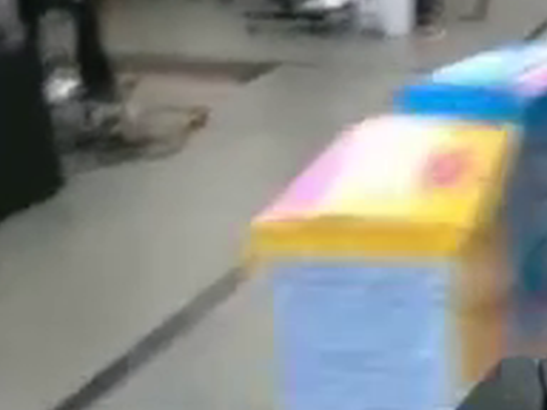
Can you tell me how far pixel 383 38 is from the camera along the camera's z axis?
5432mm

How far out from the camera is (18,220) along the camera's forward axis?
134.57 inches

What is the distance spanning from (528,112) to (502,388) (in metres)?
0.166

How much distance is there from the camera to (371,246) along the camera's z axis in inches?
6.53

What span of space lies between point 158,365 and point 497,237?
2.221 meters

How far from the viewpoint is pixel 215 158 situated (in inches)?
152.09

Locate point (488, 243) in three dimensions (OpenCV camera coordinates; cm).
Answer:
(4.3, 0.8, 18.1)

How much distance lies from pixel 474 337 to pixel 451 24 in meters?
5.522

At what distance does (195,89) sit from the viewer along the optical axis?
4761mm

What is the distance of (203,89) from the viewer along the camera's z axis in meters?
4.767

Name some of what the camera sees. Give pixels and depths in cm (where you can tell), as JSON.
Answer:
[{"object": "yellow box", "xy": [386, 317], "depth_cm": 16.9}, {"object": "blue box", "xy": [542, 149]}]

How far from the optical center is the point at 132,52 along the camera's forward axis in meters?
5.363

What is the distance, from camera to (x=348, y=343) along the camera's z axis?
0.174m

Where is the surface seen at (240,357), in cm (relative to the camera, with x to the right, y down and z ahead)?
(-7.1, 38.1, 235.2)
